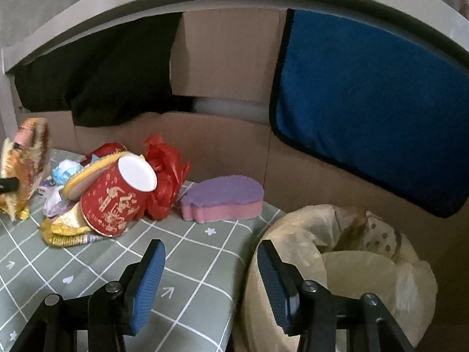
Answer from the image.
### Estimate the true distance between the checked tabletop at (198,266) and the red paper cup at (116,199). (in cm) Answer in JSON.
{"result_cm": 10.7}

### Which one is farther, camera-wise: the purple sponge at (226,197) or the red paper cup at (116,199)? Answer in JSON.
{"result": "purple sponge"}

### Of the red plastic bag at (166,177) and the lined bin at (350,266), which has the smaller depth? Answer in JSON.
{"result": "lined bin"}

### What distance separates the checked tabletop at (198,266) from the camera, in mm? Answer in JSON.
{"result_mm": 214}

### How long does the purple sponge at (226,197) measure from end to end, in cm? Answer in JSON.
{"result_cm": 10.6}

